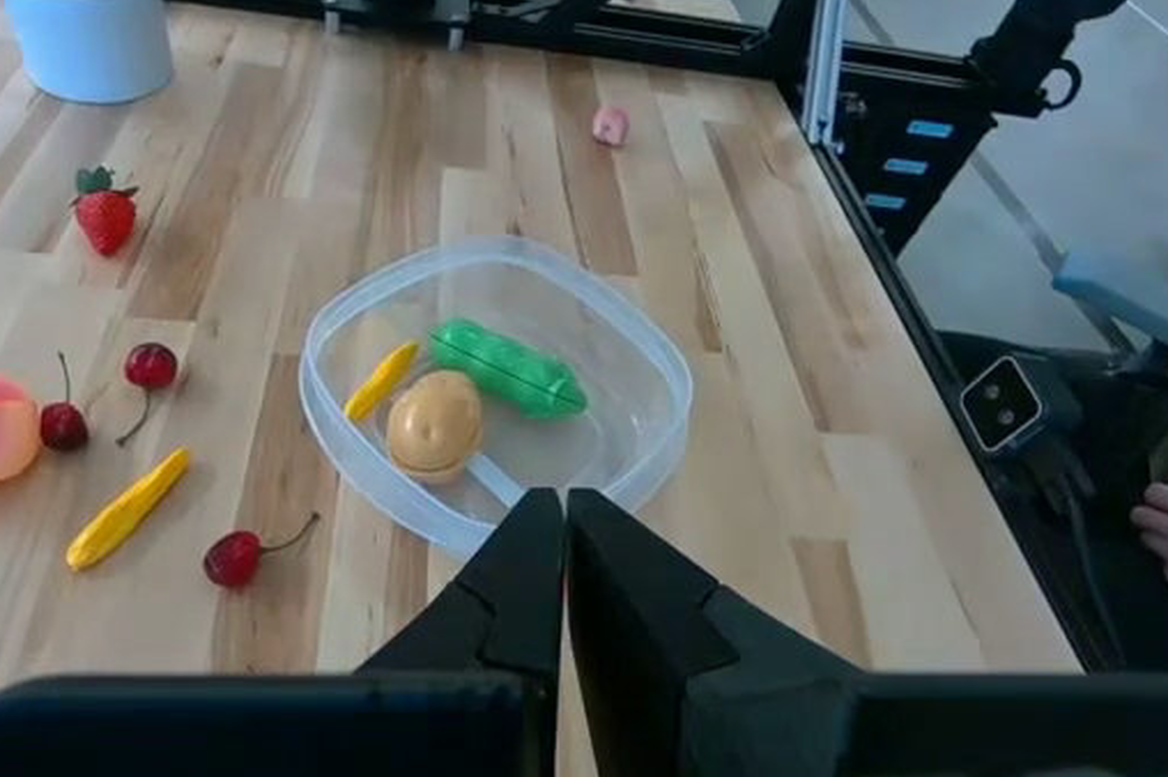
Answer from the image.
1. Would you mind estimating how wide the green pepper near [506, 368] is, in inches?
1.2 inches
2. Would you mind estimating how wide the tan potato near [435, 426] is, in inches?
1.8 inches
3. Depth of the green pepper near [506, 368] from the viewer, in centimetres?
38.8 centimetres
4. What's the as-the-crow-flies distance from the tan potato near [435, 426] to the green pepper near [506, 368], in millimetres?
59 millimetres
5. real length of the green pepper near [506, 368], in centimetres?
8.9 centimetres
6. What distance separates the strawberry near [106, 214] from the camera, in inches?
16.6 inches
